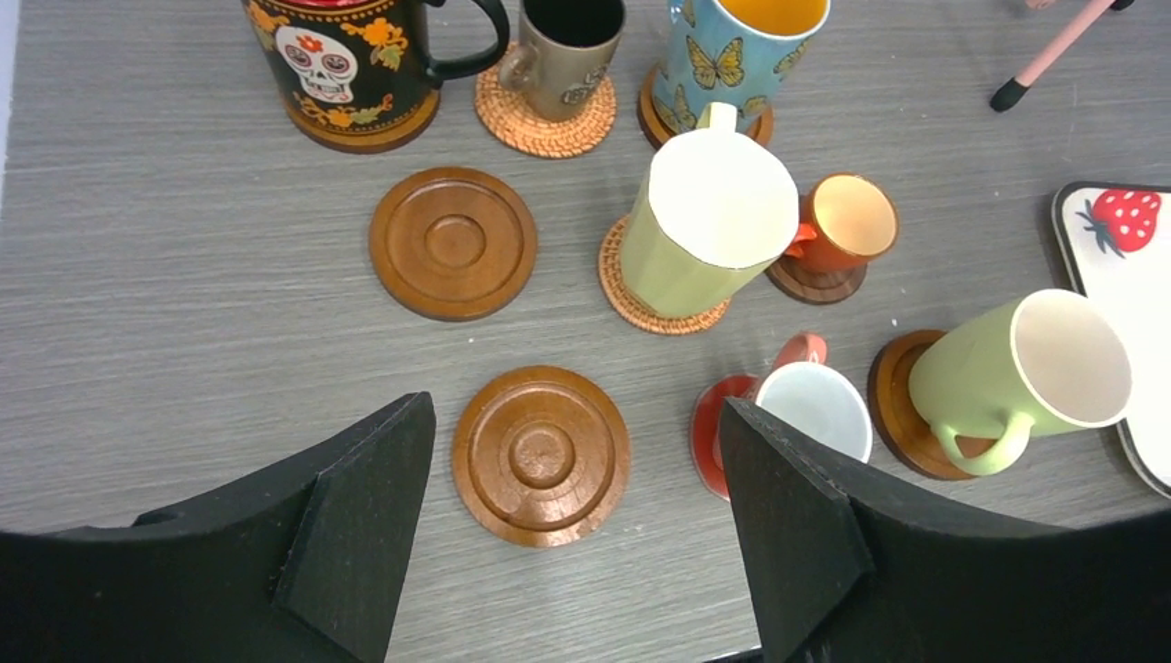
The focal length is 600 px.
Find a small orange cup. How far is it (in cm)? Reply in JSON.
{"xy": [847, 207], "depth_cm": 39.7}
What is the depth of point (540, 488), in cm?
35.9
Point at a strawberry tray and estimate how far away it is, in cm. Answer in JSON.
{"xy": [1108, 214], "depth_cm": 51.6}
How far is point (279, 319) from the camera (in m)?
0.369
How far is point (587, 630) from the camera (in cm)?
34.7
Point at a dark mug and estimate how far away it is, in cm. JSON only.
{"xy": [359, 75], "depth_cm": 35.0}
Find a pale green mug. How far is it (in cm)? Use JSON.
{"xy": [1022, 379], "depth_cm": 32.2}
